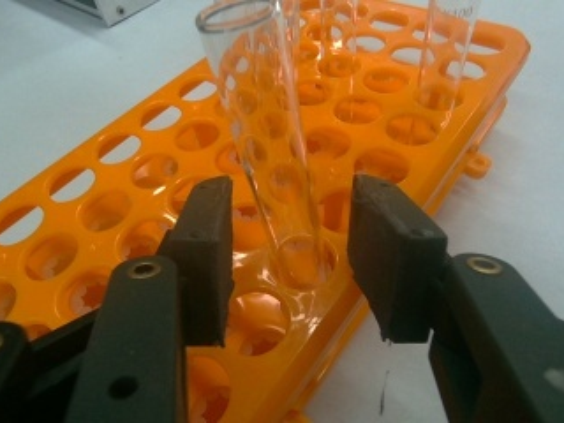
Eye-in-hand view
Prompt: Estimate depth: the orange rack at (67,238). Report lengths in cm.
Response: 12.4 cm.

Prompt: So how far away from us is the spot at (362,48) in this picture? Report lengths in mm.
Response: 181 mm.

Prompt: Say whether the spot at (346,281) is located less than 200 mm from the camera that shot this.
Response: Yes.

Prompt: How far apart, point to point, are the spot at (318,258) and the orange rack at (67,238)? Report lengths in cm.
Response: 8.3 cm.

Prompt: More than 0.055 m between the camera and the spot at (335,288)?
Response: Yes.

